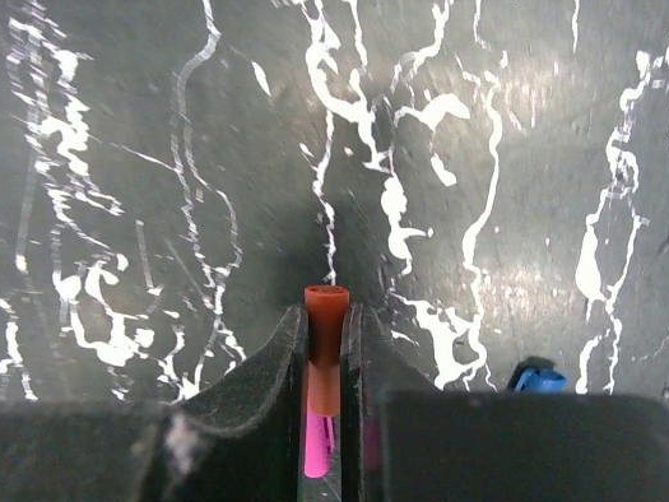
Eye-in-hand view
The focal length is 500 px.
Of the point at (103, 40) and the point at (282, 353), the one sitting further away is the point at (103, 40).
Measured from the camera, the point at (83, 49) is 0.173 m away.
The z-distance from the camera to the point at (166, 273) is 0.190 m.
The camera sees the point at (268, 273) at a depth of 0.187 m.
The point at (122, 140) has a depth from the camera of 0.180 m.
